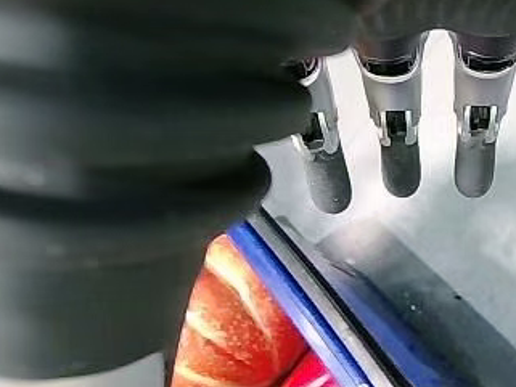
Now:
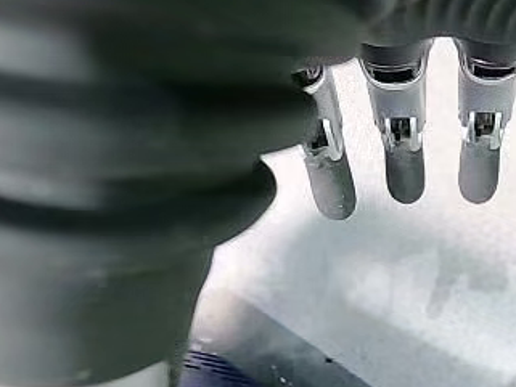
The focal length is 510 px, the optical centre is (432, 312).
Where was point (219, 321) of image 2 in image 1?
[365, 247]
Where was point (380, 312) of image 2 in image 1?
[515, 260]
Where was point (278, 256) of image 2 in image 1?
[426, 195]
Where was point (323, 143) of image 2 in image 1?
on the gripper
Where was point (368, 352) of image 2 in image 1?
[497, 296]
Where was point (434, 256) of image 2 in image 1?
out of view
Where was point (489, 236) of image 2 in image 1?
out of view
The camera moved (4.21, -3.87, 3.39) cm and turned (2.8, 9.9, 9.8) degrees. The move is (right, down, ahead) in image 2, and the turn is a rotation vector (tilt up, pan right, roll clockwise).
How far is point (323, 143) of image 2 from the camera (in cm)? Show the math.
Same point in image 1: it moves with the camera, so can't triangulate
Depth ~ 14.8 cm
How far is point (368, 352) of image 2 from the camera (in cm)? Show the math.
Same point in image 1: (497, 296)
Lens distortion: small
Corrected for the turn = (497, 296) rotated by (-2.8, -9.9, -9.8) degrees = (407, 318)
Disparity in x = 407 - 368 = 39 px
Pixels from centre = 407 - 432 = -25 px
Depth = (focal length * move right - pixels from centre * move ahead) / disparity = (510 * 4.21 - (-25) * 3.39) / 39 = (2147.1 - (-84.75)) / 39 = 2231.85 / 39 = 57.2 cm
